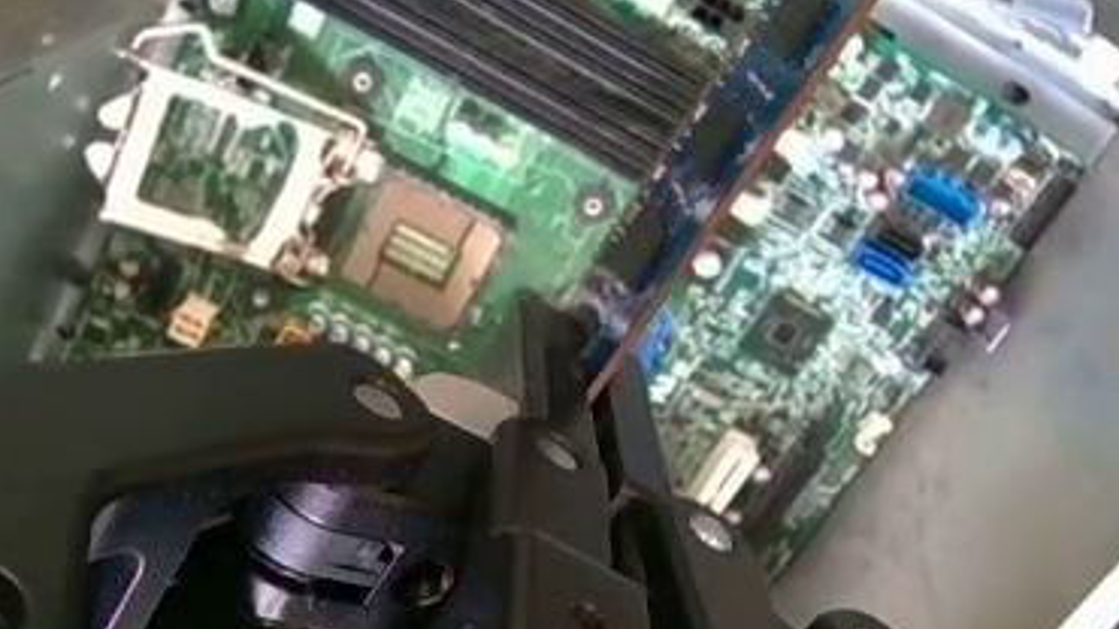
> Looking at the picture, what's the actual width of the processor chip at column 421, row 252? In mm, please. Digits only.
41
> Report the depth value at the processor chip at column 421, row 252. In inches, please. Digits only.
14.2
